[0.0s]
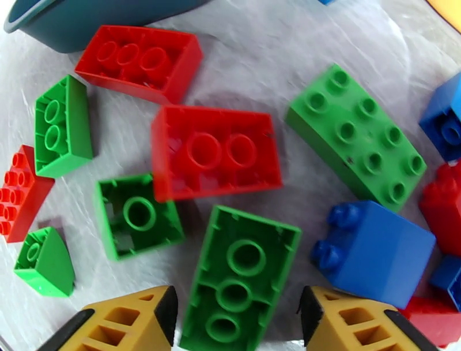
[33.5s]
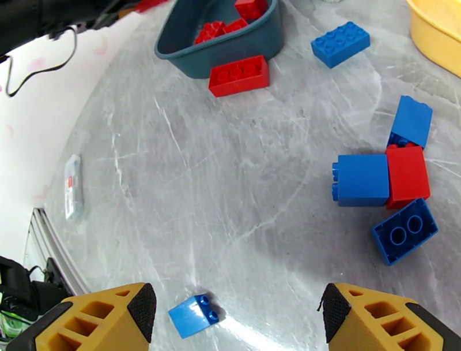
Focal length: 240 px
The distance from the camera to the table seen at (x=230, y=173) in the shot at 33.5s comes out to 23.5 cm.
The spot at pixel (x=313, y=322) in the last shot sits 16.1 cm from the camera.
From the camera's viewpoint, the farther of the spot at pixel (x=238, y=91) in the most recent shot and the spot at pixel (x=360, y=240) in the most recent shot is the spot at pixel (x=238, y=91) in the most recent shot.
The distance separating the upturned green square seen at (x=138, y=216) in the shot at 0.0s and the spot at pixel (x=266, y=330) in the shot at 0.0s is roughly 8.0 cm.
